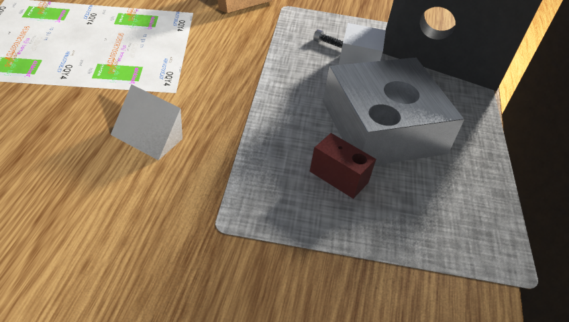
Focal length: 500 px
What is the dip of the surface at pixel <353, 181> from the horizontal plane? 90°.
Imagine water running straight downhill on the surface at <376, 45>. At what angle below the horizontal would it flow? 1°.
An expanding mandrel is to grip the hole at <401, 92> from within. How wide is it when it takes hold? 4.5 cm.
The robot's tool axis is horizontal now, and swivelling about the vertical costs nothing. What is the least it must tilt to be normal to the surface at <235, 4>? 16°.
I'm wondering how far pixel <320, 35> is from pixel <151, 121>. 32.5 cm.
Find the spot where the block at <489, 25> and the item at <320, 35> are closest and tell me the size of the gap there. 5.3 cm.
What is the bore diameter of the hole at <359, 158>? 1.7 cm.
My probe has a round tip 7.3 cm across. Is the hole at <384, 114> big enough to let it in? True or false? False.
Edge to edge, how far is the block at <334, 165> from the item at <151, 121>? 16.2 cm.
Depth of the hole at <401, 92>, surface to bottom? 1.5 cm.
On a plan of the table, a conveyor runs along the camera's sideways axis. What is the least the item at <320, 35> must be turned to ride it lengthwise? 28°.
